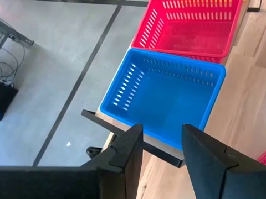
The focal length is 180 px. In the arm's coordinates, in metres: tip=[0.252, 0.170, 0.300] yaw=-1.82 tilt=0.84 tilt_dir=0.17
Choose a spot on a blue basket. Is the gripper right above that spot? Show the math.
Blue basket: at (161, 97)
Spot straight below the gripper: (217, 163)
Offset right in the picture ~ -0.063 m
Offset up in the picture ~ 0.104 m
Picture right, in the arm's axes = (cos(yaw), sin(yaw)) = (cos(-1.82), sin(-1.82)) = (-0.247, -0.969)
Picture up, in the arm's axes = (-sin(yaw), cos(yaw)) = (0.969, -0.247)
Move = offset right * picture right + offset up * picture up = -0.063 * (-0.247, -0.969) + 0.104 * (0.969, -0.247) = (0.116, 0.035) m
New position = tip + move = (0.252, 0.170) + (0.116, 0.035) = (0.368, 0.205) m
Length of the move = sqrt(0.116**2 + 0.035**2) = 0.121 m
Lined up (within 0.02 m)? 0.121 >= 0.02, so no
